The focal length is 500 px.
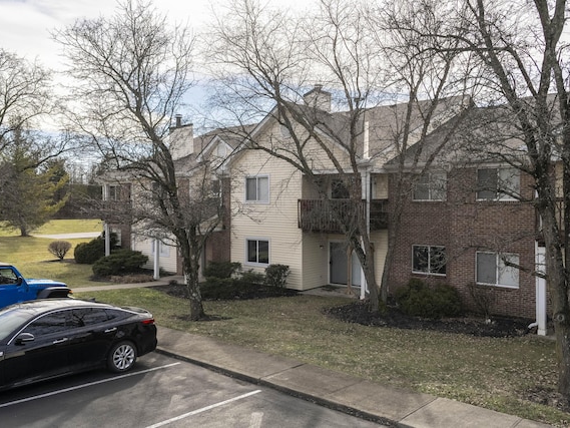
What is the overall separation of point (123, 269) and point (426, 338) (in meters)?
17.9

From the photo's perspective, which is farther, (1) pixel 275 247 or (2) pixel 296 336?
(1) pixel 275 247

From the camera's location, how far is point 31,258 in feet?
114

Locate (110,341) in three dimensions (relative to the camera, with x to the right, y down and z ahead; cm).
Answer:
(-325, 237, 941)

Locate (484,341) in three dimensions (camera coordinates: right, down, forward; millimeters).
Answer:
(5380, 3433, 13369)

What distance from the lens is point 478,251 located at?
1737 centimetres

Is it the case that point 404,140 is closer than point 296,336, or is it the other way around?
point 296,336

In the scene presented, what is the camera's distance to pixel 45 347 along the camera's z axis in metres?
8.49

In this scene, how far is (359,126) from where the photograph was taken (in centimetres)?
2164

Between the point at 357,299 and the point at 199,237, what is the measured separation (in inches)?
264

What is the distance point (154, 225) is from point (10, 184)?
1571cm

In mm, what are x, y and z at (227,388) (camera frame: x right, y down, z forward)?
(-1003, 3065, 8825)

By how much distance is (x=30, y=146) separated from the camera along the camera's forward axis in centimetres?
2995

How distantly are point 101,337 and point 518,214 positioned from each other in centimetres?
1326

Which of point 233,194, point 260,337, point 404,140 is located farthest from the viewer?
point 233,194

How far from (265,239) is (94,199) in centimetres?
906

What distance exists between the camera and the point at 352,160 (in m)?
16.8

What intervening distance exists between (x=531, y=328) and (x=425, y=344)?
426 cm

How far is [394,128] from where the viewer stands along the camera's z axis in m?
21.1

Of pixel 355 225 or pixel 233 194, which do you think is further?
pixel 233 194

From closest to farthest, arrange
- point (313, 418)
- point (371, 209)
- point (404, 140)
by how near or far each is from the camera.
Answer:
point (313, 418) < point (404, 140) < point (371, 209)

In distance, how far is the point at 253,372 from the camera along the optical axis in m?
9.45

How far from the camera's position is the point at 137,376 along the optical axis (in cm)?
946
